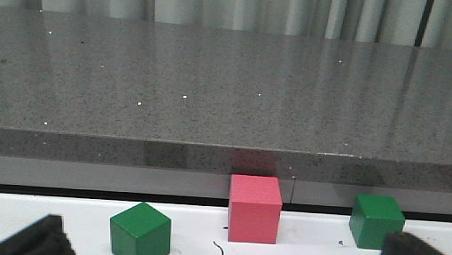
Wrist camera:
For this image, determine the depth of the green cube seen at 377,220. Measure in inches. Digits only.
20.4

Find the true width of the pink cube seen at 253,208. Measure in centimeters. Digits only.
6.1

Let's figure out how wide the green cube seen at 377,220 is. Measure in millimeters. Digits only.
67

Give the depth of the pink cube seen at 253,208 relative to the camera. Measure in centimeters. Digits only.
50.2

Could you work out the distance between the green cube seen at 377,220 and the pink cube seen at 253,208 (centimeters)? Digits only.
14.9

